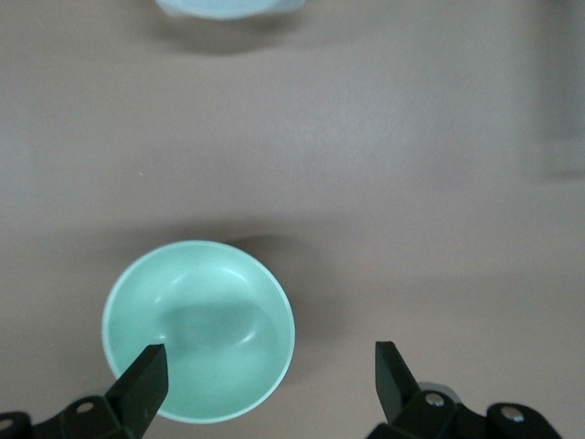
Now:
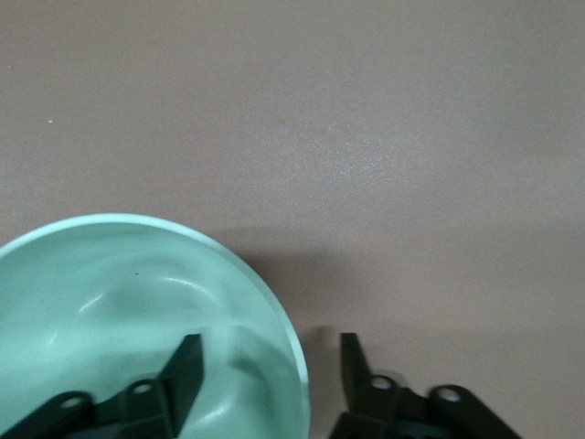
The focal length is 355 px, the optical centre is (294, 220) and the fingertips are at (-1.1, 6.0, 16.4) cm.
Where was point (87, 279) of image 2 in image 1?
[173, 268]
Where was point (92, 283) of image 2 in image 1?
[175, 270]
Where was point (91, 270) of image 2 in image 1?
[176, 263]
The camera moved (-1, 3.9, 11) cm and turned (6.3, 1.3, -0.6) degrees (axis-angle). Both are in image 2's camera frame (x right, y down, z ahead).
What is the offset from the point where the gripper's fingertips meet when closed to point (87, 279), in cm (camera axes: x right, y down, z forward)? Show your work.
In image 1: (173, 268)
Lens distortion: small
Without the rotation = (173, 268) rotated by (-6.3, -1.3, 0.6) degrees = (161, 308)
Parallax in x = 161 − 87 = 74 px
Pixels from centre = 161 − 294 = -133 px
Depth = (focal length × move right − pixels from centre × move ahead) ÷ parallax = (355 × (-1) − (-133) × 11) ÷ 74 = (-355 − (-1463)) ÷ 74 = 1108 ÷ 74 = 15.0 cm
Right of the camera = (x − centre x) × depth ÷ focal length = (87 − 294) × 15.0 ÷ 355 = -8.7 cm
Down from the camera = (y − centre y) × depth ÷ focal length = (279 − 220) × 15.0 ÷ 355 = 2.5 cm
From the fingertips = (right, down, depth) − fingertips = (-8.7, 2.5, 15.0) − (-1.1, 6.0, 16.4) = (-7.6, -3.5, -1.4) cm
Between the fingers? no
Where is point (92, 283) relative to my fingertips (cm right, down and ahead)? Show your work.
In image 1: (175, 270)
Lens distortion: small
Without the rotation = (175, 270) rotated by (-6.3, -1.3, 0.6) degrees = (163, 310)
Parallax in x = 163 − 92 = 71 px
Pixels from centre = 163 − 294 = -131 px
Depth = (focal length × move right − pixels from centre × move ahead) ÷ parallax = (355 × (-1) − (-131) × 11) ÷ 71 = (-355 − (-1441)) ÷ 71 = 1086 ÷ 71 = 15.3 cm
Right of the camera = (x − centre x) × depth ÷ focal length = (92 − 294) × 15.3 ÷ 355 = -8.7 cm
Down from the camera = (y − centre y) × depth ÷ focal length = (283 − 220) × 15.3 ÷ 355 = 2.7 cm
From the fingertips = (right, down, depth) − fingertips = (-8.7, 2.7, 15.3) − (-1.1, 6.0, 16.4) = (-7.6, -3.3, -1.1) cm
Between the fingers? no
